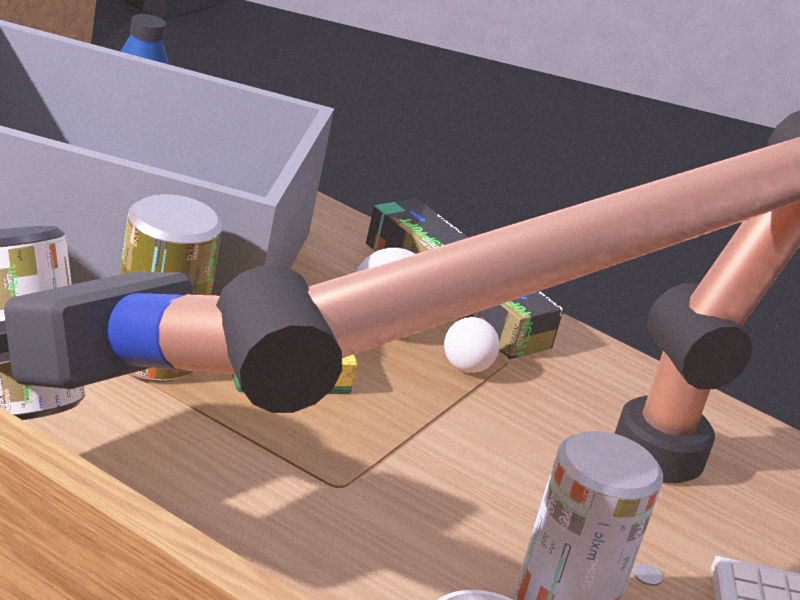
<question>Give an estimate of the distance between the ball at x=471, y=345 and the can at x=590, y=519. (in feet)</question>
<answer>1.0 feet</answer>
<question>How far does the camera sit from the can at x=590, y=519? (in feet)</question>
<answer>3.2 feet</answer>
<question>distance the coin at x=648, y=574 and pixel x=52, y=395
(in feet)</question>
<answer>1.4 feet</answer>
